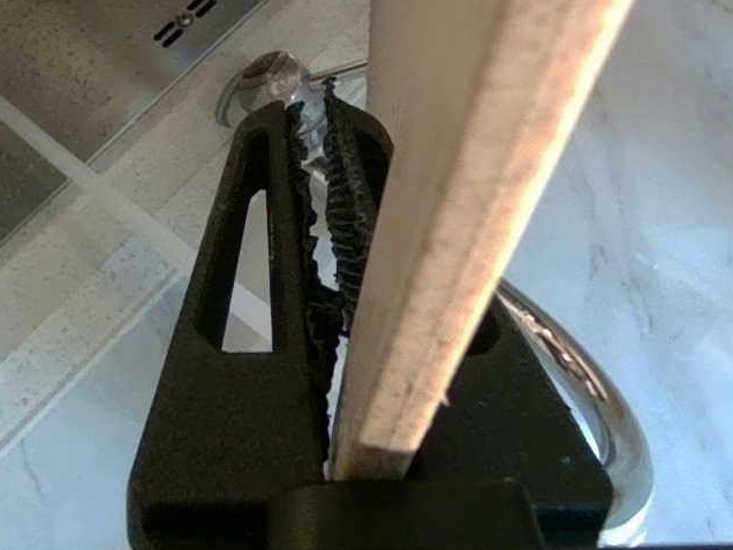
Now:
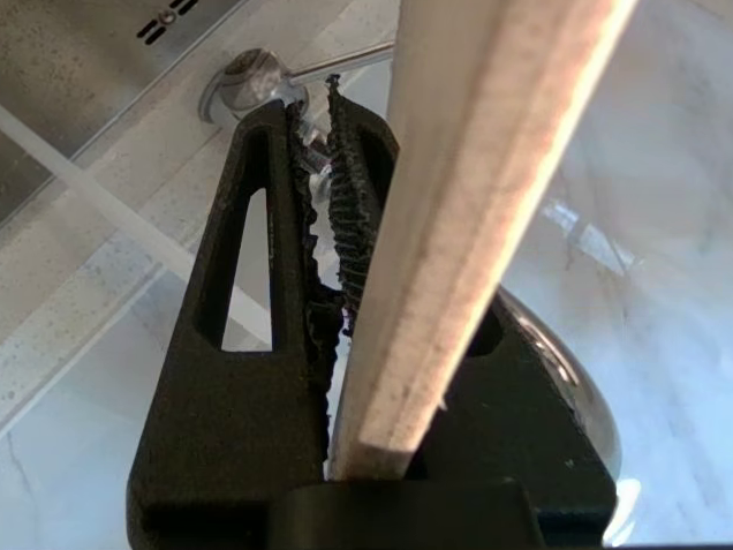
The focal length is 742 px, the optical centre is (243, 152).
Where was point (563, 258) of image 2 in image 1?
[586, 267]
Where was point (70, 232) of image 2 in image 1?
[85, 236]
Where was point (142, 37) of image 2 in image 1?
[159, 39]
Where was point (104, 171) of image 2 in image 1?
[120, 175]
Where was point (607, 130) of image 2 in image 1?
[632, 136]
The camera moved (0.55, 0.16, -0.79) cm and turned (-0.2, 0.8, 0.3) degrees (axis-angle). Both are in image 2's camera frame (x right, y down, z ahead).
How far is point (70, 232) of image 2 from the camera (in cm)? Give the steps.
Match in image 1: (85, 236)
Lens distortion: small
Without the rotation = (85, 236) rotated by (0.2, -0.8, -0.3) degrees = (75, 234)
Disparity in x = 75 − 70 = 5 px, too small to triangulate
Estimated depth ≈ 50.9 cm
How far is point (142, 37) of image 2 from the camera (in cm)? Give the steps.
Match in image 1: (159, 39)
Lens distortion: small
Without the rotation = (159, 39) rotated by (0.2, -0.8, -0.3) degrees = (148, 37)
Disparity in x = 148 − 142 = 6 px, too small to triangulate
Estimated depth ≈ 50.8 cm
